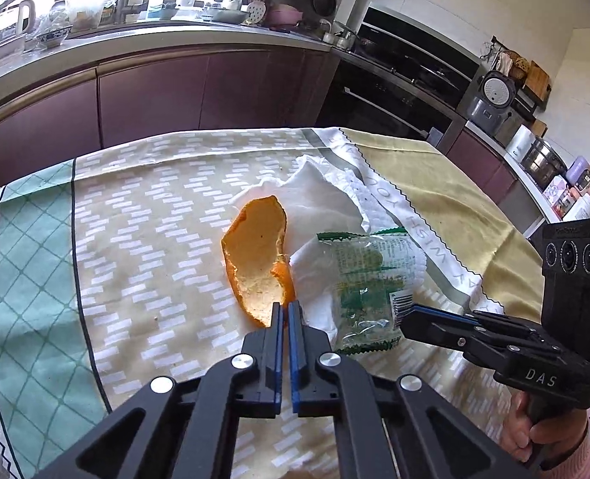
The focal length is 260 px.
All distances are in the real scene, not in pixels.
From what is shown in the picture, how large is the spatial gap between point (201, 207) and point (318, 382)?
162 millimetres

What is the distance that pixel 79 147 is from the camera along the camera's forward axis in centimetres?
36.7

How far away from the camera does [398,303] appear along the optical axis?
0.513ft

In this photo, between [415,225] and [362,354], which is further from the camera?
[415,225]

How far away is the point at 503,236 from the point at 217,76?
82.5cm

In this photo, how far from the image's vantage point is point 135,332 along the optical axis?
0.117 m

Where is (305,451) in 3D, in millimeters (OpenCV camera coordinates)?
(7, 111, 104)

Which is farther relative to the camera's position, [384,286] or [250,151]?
[250,151]

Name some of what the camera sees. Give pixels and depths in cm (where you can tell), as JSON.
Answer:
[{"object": "clear green-printed wrapper", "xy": [365, 291]}, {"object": "orange peel", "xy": [257, 261], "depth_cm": 15.6}, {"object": "oven", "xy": [398, 79], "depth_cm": 122.3}, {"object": "patterned tablecloth", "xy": [144, 232], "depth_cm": 16.2}, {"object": "crumpled white tissue", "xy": [314, 193], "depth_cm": 16.9}, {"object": "dark kitchen counter", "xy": [153, 40], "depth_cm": 36.8}]

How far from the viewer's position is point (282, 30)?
1.196m

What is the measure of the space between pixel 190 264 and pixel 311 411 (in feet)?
0.405

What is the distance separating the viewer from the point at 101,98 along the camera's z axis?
13.81 inches

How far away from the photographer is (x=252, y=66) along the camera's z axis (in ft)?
2.502

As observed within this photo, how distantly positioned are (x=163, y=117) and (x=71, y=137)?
10.39 inches

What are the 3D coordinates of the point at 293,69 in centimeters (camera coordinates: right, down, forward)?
(0.0, -81.3, 106.2)

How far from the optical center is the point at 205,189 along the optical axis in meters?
0.209

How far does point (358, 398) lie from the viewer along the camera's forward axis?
0.199ft

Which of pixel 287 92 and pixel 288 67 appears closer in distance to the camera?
pixel 288 67
